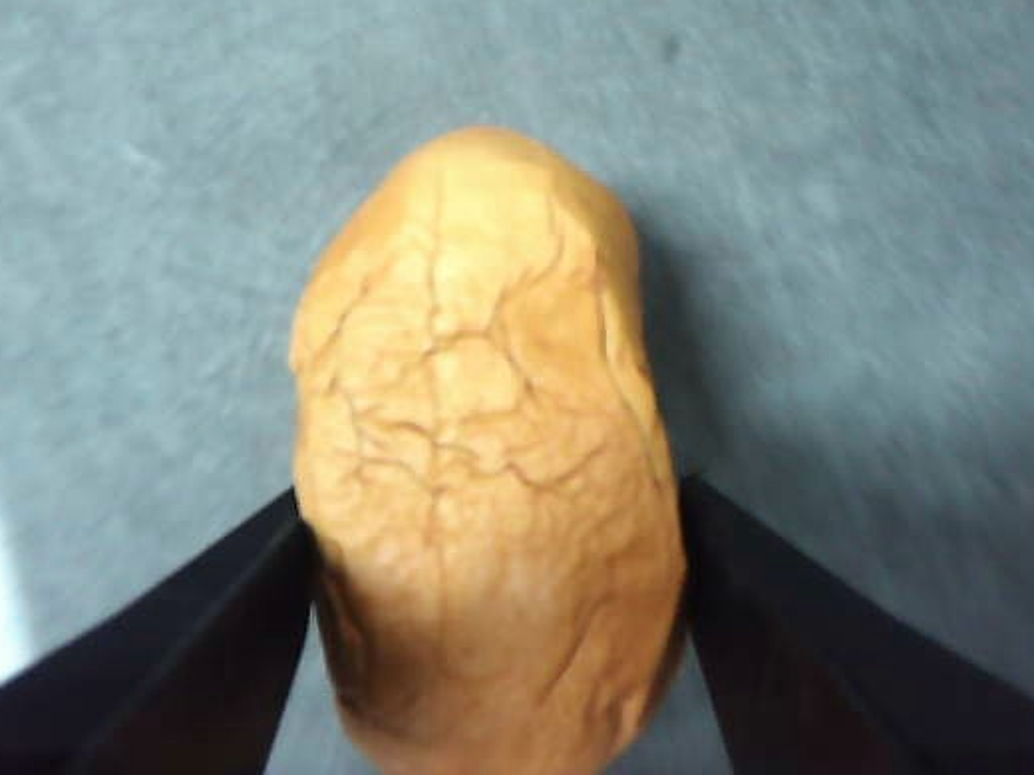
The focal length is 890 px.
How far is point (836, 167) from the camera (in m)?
0.160
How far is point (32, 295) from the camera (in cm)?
16.9
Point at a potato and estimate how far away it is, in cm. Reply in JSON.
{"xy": [486, 475], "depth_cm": 10.0}
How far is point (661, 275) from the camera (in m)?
0.160
